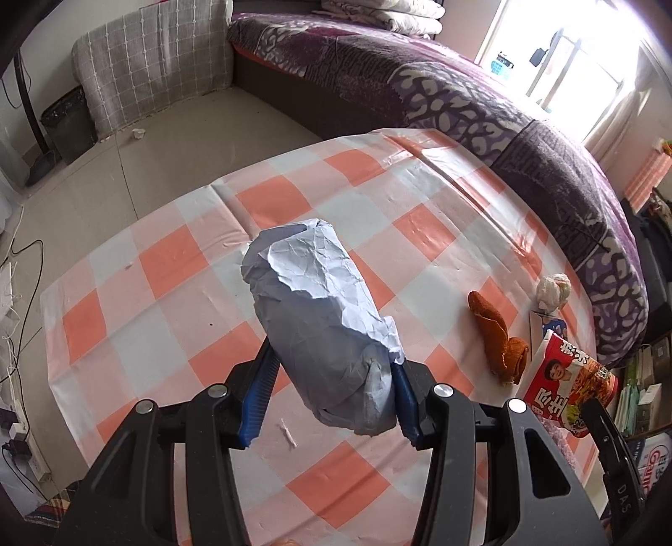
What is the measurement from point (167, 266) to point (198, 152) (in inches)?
24.90

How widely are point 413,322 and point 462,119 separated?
16.85 inches

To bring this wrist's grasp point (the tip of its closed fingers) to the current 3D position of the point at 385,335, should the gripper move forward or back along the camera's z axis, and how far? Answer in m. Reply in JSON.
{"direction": "back", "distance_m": 0.042}

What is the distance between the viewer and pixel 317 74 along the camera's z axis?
0.543 meters

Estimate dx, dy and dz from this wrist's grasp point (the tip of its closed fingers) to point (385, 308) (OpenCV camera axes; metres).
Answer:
(0.045, -0.010, 0.078)

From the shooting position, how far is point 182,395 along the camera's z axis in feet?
0.486

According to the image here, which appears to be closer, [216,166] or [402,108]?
[402,108]

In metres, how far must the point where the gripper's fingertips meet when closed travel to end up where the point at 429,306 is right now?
0.123

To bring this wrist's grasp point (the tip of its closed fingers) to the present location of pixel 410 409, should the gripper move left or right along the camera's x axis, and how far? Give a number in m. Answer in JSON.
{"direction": "right", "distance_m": 0.025}

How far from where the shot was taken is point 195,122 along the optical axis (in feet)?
2.337

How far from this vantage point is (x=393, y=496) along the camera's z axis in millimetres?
137

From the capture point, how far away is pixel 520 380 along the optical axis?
196 mm

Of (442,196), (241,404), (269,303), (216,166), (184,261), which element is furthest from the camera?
(216,166)

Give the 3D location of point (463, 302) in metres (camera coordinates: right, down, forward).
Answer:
(0.127, 0.023, 0.225)

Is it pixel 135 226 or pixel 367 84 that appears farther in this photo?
pixel 367 84

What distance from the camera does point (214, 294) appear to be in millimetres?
187

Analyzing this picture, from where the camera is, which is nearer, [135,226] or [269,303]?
[269,303]

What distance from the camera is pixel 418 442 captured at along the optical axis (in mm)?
62

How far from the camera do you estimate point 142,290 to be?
0.573ft

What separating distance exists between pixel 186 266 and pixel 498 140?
522mm

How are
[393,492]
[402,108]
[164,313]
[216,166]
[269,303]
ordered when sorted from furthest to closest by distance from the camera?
1. [216,166]
2. [402,108]
3. [164,313]
4. [393,492]
5. [269,303]

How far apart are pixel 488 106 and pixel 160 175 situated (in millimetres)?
826

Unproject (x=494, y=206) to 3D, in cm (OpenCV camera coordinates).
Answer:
(22.9, -10.1, 30.1)

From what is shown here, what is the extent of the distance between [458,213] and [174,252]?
0.990 ft

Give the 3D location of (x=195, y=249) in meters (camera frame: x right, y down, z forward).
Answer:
(-0.116, -0.025, 0.200)

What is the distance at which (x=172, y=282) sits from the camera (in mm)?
184

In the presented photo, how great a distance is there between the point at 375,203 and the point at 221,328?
7.48 inches
